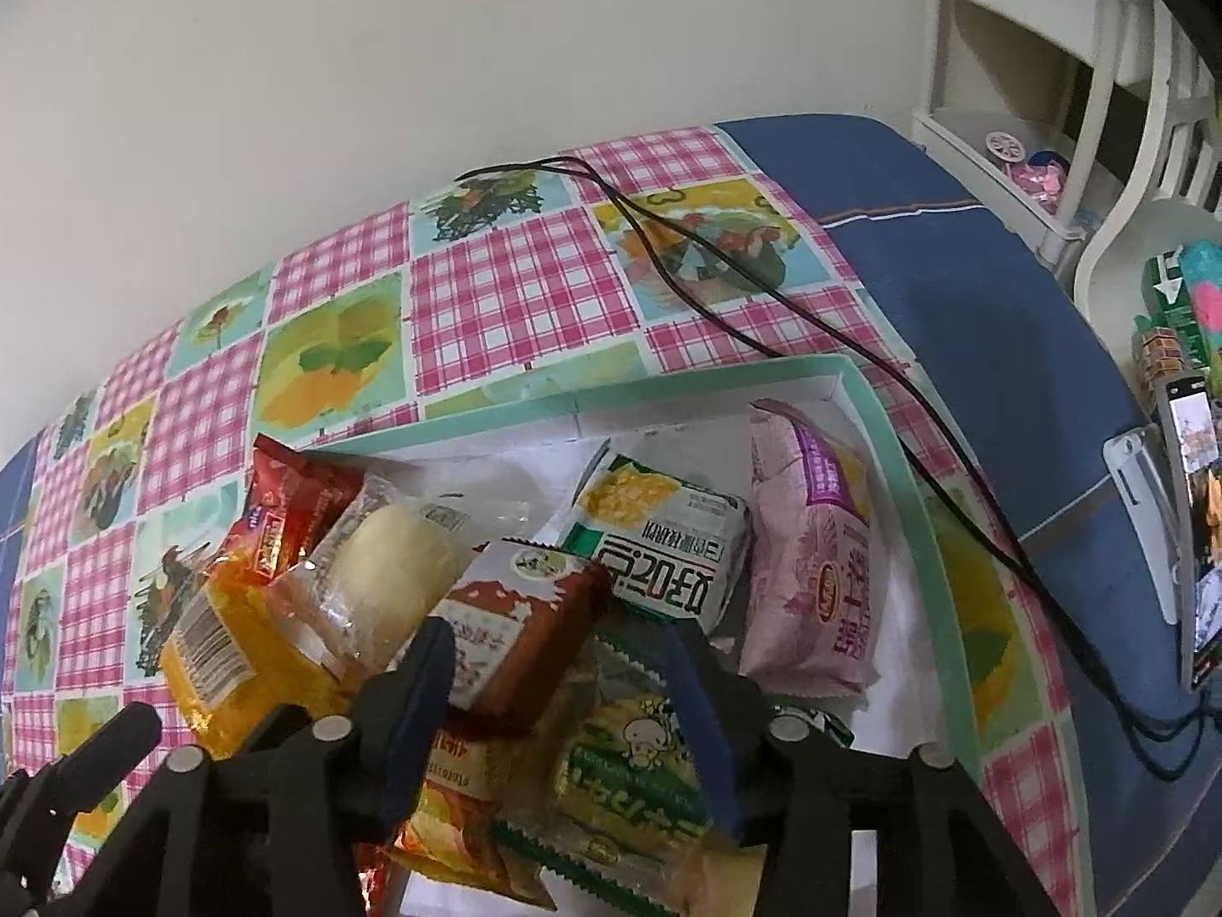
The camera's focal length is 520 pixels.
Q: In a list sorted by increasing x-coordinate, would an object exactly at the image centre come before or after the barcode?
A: After.
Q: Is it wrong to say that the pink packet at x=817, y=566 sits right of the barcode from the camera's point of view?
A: No.
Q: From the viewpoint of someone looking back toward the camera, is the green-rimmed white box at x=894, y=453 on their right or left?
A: Left.
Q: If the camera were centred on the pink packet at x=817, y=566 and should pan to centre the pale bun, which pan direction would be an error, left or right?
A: Right.
